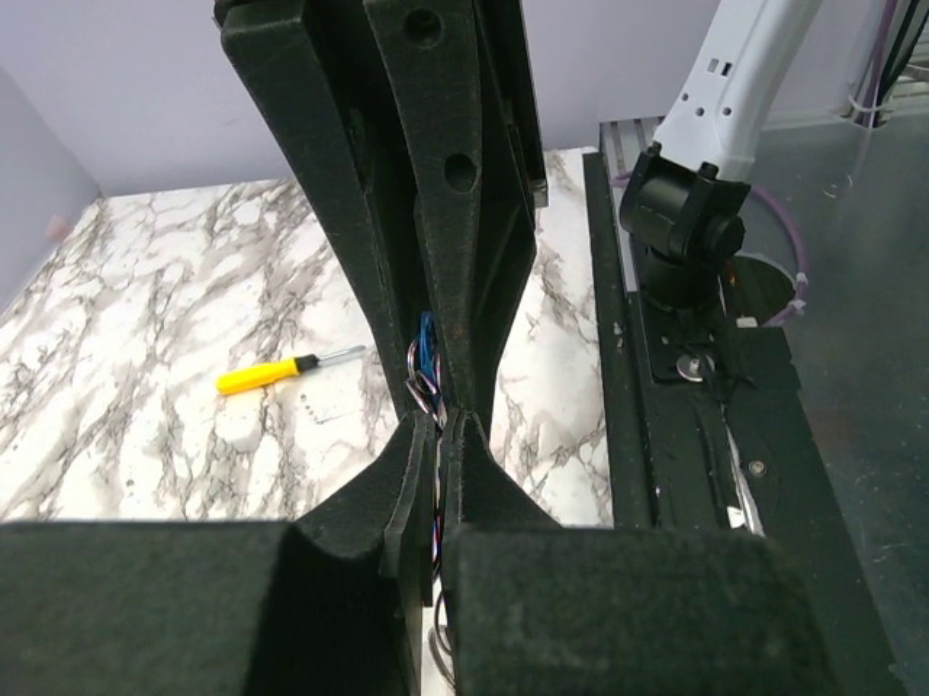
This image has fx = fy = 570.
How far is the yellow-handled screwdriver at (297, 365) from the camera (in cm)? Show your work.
Real size: about 14.5 cm
Opposite edges: (216, 387), (365, 348)
Size in the image = sqrt((365 - 216)^2 + (387 - 348)^2) = 154 px
Distance from the camera = focal length * real size / size in the image = 570 * 14.5 / 154 = 53.7 cm
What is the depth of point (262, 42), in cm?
12.4
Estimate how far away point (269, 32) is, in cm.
12.2
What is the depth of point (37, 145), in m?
0.756
